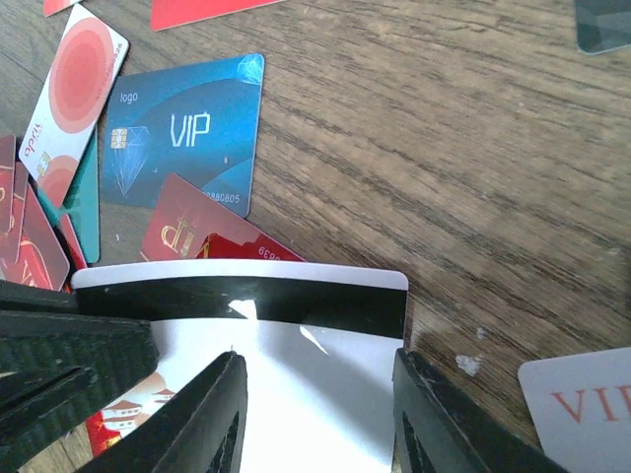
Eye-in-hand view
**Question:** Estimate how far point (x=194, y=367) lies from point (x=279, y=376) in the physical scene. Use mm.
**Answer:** 24 millimetres

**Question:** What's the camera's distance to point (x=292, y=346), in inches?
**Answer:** 4.1 inches

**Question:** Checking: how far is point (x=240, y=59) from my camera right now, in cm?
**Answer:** 12.9 centimetres

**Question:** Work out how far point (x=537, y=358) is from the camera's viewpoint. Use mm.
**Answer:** 83 millimetres

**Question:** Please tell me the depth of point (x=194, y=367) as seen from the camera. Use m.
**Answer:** 0.108 metres

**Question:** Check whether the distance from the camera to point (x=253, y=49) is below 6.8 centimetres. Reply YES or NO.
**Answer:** NO

